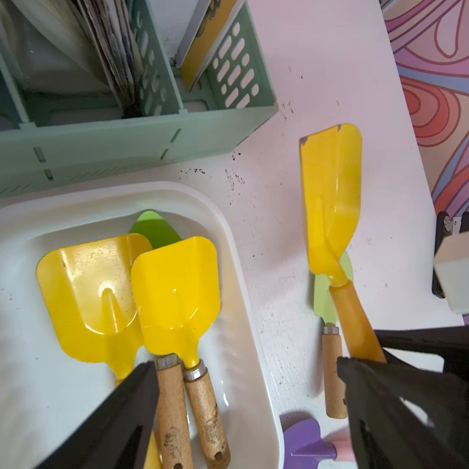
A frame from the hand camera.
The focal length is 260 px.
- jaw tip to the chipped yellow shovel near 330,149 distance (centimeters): 13.5
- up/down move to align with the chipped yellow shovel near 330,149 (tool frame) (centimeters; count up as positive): 5.5
